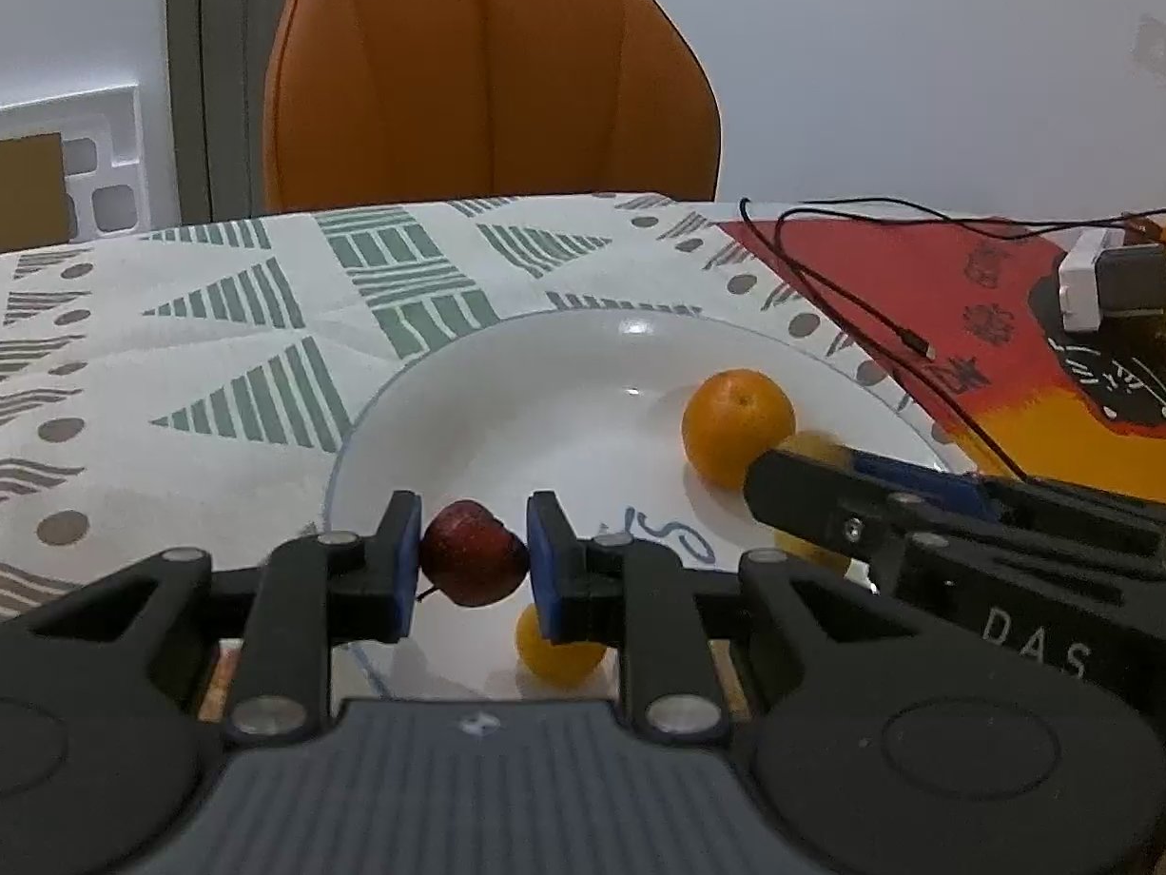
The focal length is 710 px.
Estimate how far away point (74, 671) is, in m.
0.059
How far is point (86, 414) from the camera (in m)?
0.240
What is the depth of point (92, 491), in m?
0.210
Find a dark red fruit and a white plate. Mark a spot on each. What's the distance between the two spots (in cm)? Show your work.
Dark red fruit: at (472, 557), depth ≈ 12.8 cm
White plate: at (567, 402), depth ≈ 25.5 cm
Offset across the image ≈ 3.8 cm
Depth offset = 25.5 − 12.8 = 12.7 cm
Total distance = √(offset across the image² + depth offset²) = √(3.8² + 12.7²) = 13.3 cm
